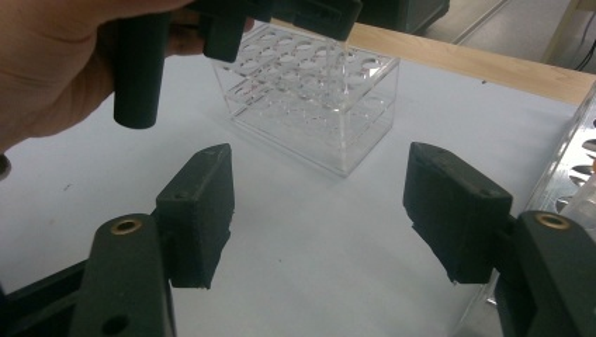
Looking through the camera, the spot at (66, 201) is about 11.3 inches away.
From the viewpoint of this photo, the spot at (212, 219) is 3.1 inches away.
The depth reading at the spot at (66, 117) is 6.0 inches.
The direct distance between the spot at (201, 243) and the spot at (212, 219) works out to 0.3 inches.
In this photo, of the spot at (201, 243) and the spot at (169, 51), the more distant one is the spot at (169, 51).
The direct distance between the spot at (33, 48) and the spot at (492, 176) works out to 11.5 inches.
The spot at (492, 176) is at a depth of 9.6 inches.
